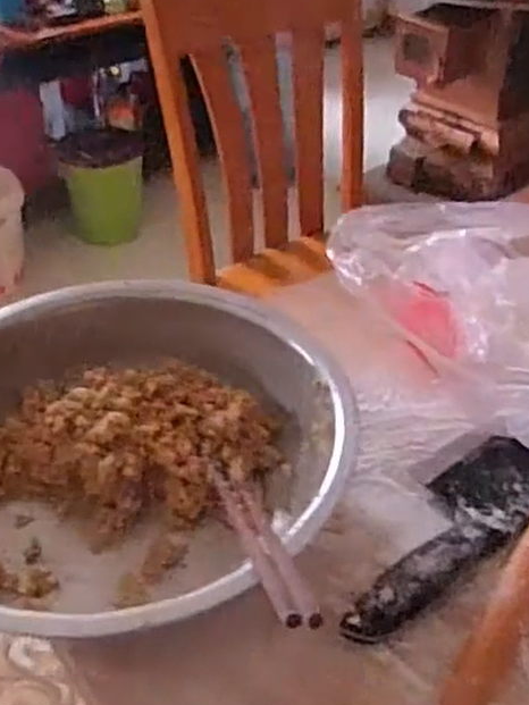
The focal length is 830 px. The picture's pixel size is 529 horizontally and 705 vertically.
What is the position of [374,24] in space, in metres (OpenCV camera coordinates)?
(0.306, -0.918, 2.238)

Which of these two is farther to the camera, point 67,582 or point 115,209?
point 115,209

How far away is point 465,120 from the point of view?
2211 millimetres

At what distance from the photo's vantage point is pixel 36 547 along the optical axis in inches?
20.55

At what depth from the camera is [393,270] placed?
2.313 feet

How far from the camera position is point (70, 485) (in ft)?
1.764

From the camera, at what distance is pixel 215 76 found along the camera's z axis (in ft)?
4.121

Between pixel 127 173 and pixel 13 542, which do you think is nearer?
pixel 13 542

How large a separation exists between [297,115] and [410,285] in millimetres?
767

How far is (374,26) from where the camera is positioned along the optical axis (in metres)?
2.228

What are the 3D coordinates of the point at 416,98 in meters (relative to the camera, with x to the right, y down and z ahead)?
(0.427, -0.717, 2.264)

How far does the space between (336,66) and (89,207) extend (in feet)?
3.235

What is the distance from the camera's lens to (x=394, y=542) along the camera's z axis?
525 mm

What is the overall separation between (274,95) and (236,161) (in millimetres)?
127

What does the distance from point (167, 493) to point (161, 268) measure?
5.662 feet

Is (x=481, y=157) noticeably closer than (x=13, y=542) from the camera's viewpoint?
No

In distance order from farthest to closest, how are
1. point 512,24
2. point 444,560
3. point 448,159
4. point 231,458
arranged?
point 448,159
point 512,24
point 231,458
point 444,560

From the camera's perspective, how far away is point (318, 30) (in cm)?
132.4

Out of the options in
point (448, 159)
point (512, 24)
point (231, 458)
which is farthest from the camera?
point (448, 159)

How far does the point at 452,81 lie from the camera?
2201mm

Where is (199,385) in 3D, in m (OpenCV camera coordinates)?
(-0.045, 0.022, 0.576)

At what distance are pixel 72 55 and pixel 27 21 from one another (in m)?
0.254
